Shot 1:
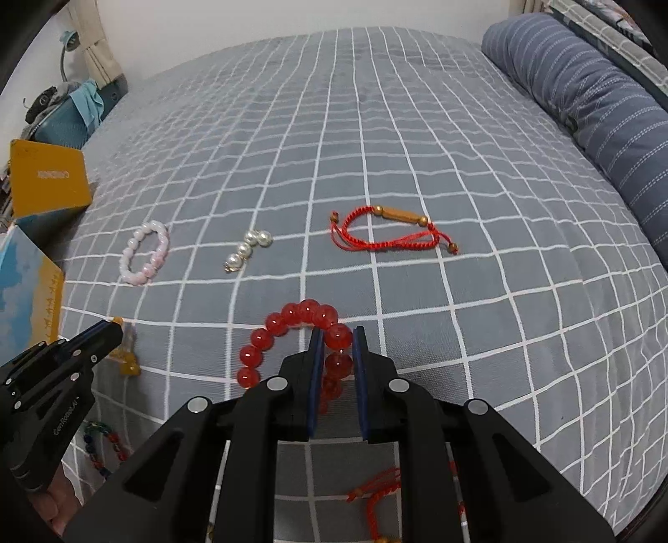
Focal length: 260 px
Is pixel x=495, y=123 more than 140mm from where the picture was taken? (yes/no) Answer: yes
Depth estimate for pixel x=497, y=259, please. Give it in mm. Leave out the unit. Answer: 173
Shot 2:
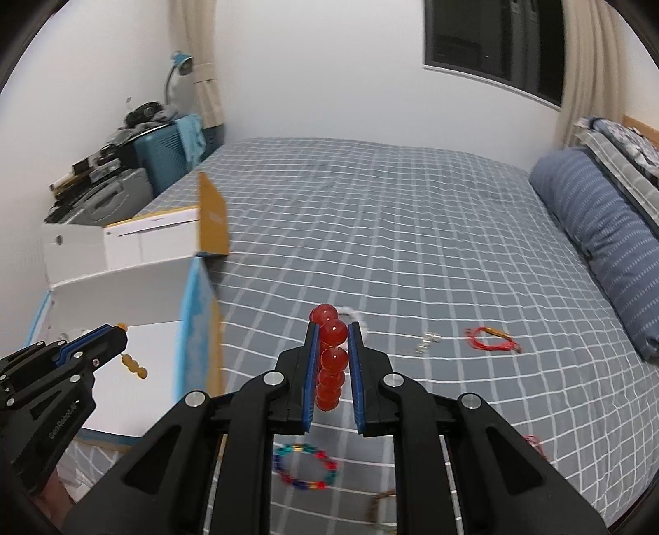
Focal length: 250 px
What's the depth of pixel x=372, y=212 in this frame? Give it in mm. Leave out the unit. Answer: 641
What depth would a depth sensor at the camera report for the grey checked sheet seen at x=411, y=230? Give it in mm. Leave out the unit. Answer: 582
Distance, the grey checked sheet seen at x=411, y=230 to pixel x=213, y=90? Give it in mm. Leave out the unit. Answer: 1120
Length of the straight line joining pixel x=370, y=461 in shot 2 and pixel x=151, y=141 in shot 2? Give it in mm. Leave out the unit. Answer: 1146
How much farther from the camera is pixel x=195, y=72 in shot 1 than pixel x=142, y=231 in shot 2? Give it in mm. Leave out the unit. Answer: 100
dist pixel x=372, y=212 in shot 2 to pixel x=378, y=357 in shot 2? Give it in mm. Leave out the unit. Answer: 584
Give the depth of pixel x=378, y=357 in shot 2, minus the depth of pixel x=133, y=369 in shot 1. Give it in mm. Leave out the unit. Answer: -45
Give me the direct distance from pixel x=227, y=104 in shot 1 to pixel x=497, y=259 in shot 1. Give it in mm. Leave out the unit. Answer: 535
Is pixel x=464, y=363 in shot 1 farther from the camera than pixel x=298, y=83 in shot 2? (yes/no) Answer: no
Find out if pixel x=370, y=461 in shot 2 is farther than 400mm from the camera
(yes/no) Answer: no
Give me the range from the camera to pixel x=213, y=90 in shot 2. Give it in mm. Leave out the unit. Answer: 886
